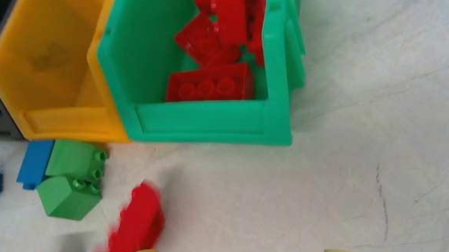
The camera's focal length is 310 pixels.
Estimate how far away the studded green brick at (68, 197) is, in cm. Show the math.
Actual span: about 4.5 cm
Opposite edges: (39, 193), (97, 202)
Span in pixels = sqrt((97 - 39)^2 + (202 - 193)^2) = 59 px
Depth = focal length * actual span / span in pixels = 310 * 4.5 / 59 = 23.6 cm
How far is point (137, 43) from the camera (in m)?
0.215
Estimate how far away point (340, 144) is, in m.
0.198
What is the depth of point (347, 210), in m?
0.183
